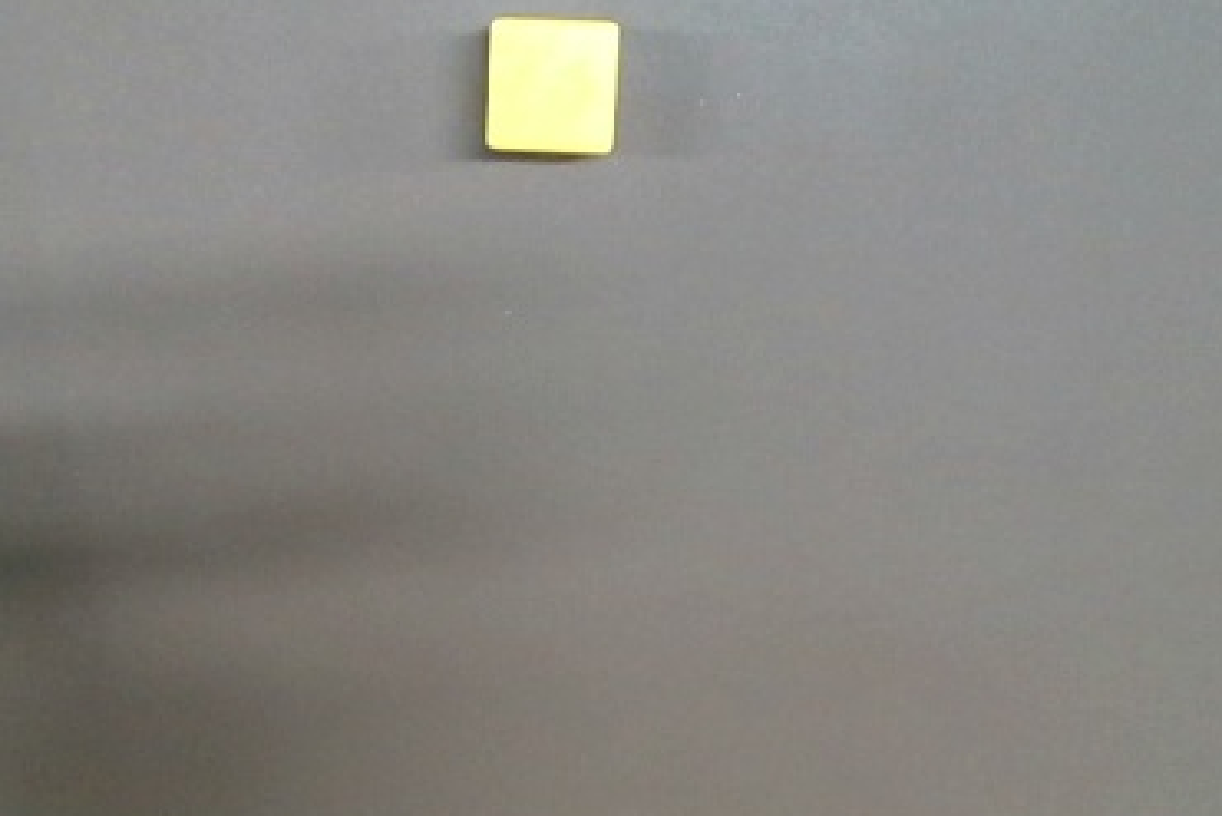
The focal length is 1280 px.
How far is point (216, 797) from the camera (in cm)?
62.7
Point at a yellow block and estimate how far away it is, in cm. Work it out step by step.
Position in the image: (549, 64)
Edges: (550, 154), (555, 18)
Size in the image = √((555 - 550)² + (154 - 18)²) = 136 px
True size ≈ 5.1 cm
Depth = focal length · true size / size in the image = 1280 · 5.1 / 136 = 48.0 cm
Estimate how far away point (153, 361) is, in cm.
56.9
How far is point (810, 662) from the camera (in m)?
0.605
